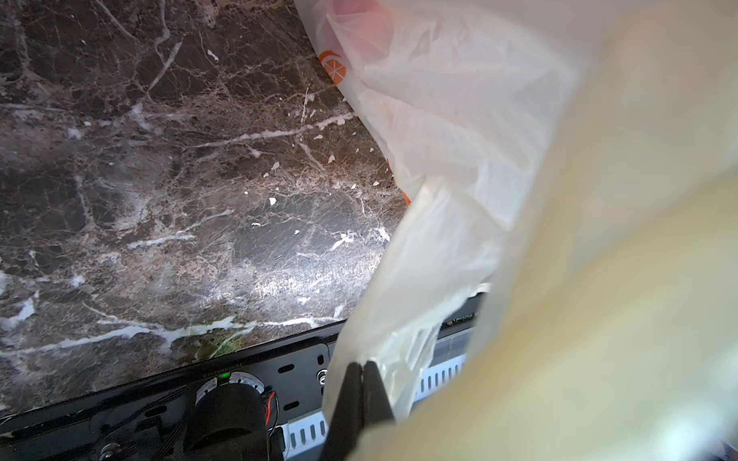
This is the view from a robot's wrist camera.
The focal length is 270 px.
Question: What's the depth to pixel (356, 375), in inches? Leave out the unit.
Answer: 3.4

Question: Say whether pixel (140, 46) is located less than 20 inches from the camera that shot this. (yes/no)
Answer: yes

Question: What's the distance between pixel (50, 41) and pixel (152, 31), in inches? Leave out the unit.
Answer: 2.5

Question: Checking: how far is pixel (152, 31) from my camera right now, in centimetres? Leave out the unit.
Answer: 20.0

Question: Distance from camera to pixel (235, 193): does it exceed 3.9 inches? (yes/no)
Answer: yes

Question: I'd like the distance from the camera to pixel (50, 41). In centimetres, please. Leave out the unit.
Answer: 17.9

